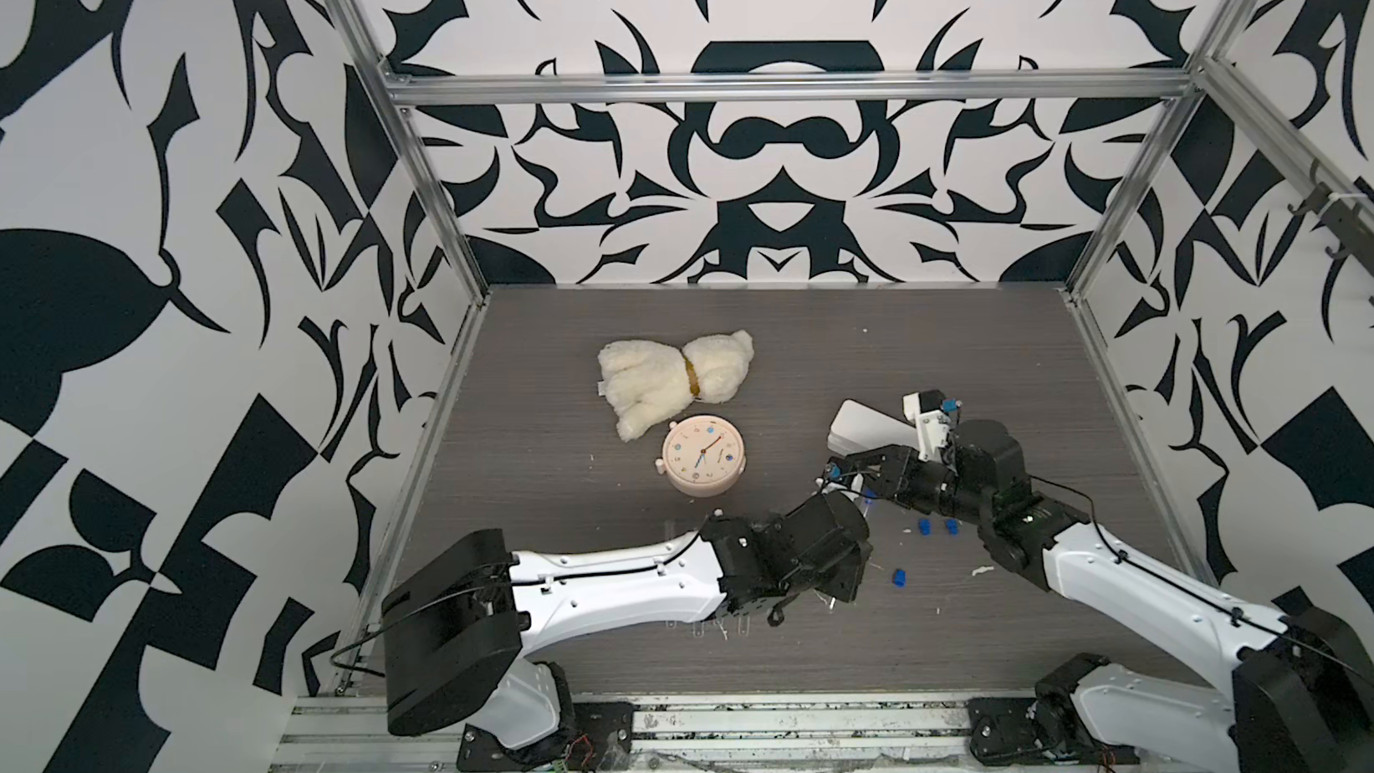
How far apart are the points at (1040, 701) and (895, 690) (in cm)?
18.1
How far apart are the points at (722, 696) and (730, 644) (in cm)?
6.2
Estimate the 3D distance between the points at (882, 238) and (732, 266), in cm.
29.3
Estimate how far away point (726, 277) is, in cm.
126.1
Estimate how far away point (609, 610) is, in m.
0.477
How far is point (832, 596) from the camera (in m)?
0.696
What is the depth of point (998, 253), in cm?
122.3
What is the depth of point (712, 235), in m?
1.181
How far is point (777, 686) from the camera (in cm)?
79.6
